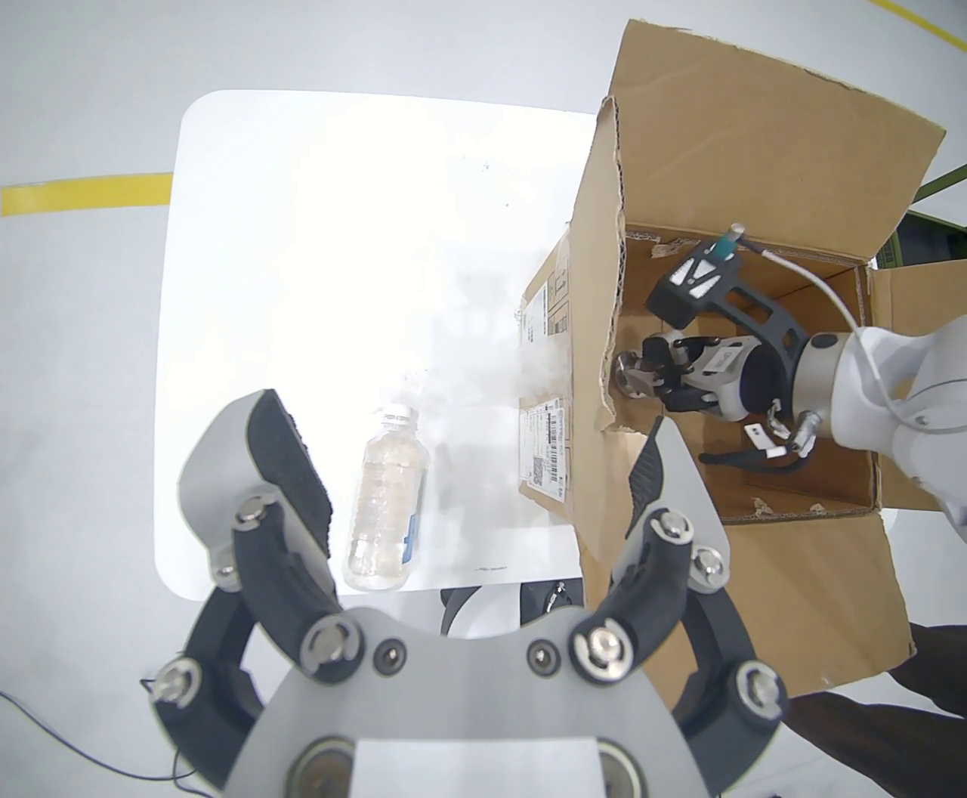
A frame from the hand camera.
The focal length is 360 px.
(1) The bottle — how wide is it in reality? Use a full sentence.
Solution: From the image, the width of the bottle is estimated at 6.6 cm.
(2) Along whichever side is longest, how long is the bottle? Use a full sentence.
Solution: The longest measurement of the bottle is around 18.5 cm.
(3) camera to the table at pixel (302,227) distance pls
Use a full sentence.
Solution: The camera sees the table at a depth of 41.2 cm.
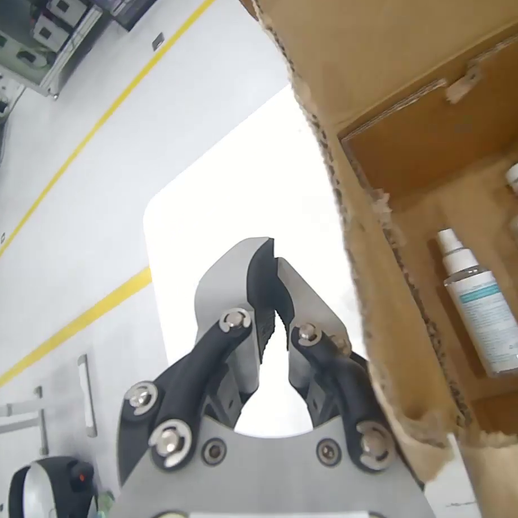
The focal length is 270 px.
(4) The small white spray bottle — how wide is it in reality? Use a full sentence.
Solution: From the image, the width of the small white spray bottle is estimated at 3.9 cm.
(5) Along whichever side is longest, how long is the small white spray bottle? Use a full sentence.
Solution: The longest measurement of the small white spray bottle is around 14.0 cm.
(6) camera to the small white spray bottle distance pls
Use a full sentence.
Solution: The camera sees the small white spray bottle at a depth of 23.2 cm.
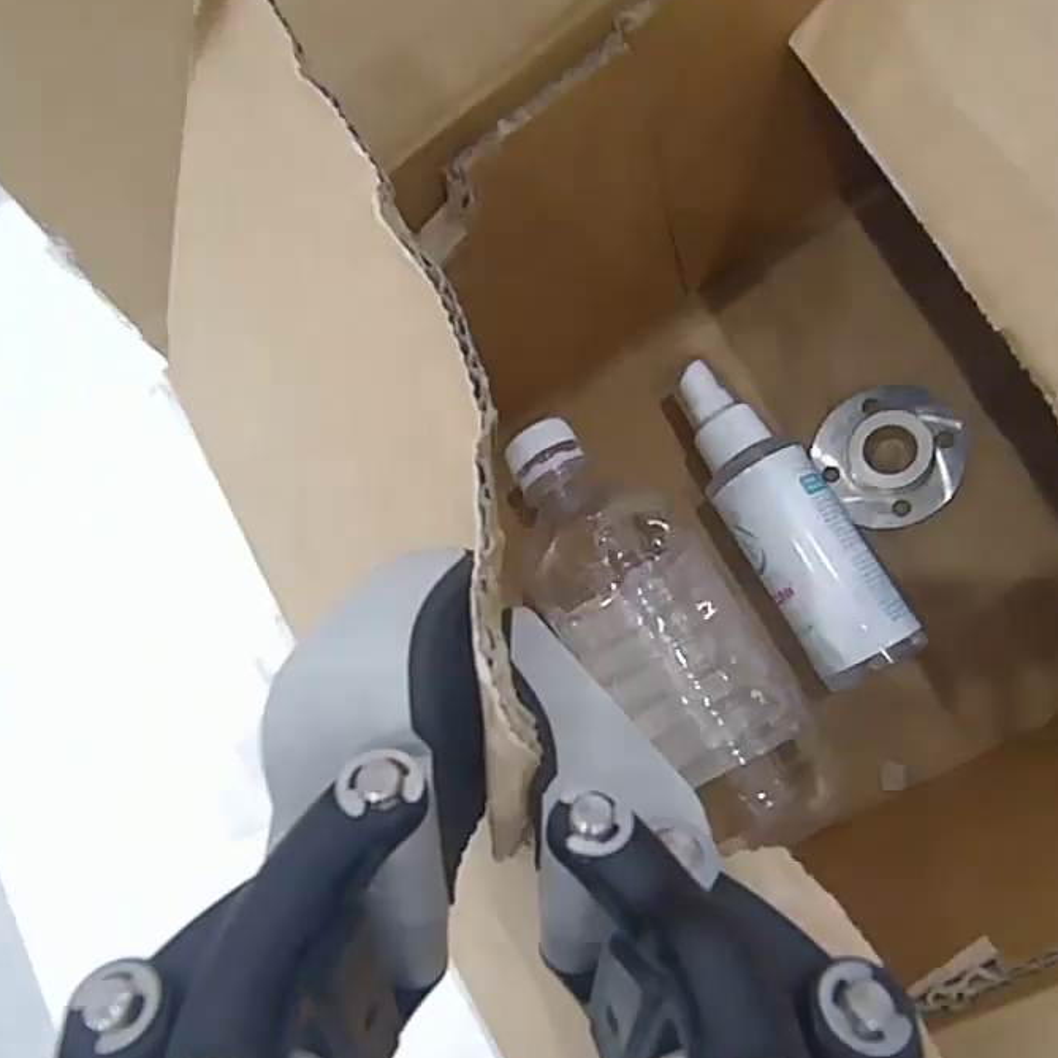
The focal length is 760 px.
(7) The spray bottle — how wide is it in reality? Use a full sentence.
Solution: From the image, the width of the spray bottle is estimated at 3.9 cm.
(8) Along whichever side is longest, how long is the spray bottle? Use a full sentence.
Solution: The longest measurement of the spray bottle is around 14.4 cm.
(9) camera to the spray bottle distance pls
Use a full sentence.
Solution: The camera sees the spray bottle at a depth of 27.6 cm.
